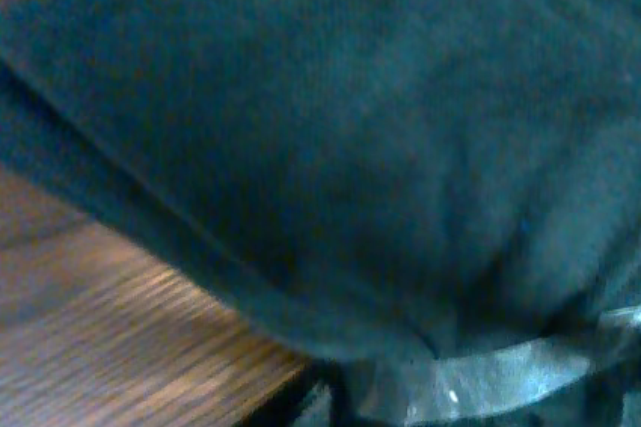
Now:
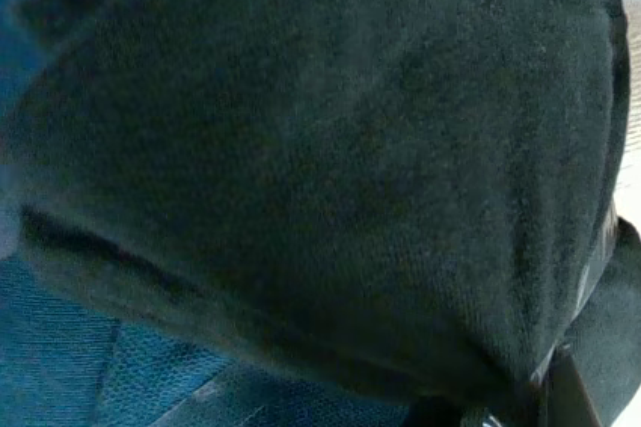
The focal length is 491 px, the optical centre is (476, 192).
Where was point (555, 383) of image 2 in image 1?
on the gripper
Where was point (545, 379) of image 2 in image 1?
on the gripper
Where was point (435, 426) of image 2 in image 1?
on the gripper
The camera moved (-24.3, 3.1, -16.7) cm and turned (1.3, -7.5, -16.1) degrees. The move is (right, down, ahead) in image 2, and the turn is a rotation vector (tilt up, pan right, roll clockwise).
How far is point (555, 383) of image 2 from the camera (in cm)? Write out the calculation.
Same point in image 1: it moves with the camera, so can't triangulate
Depth by eye: about 7.4 cm
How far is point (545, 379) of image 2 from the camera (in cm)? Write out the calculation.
Same point in image 1: it moves with the camera, so can't triangulate
Depth by eye: about 7.7 cm
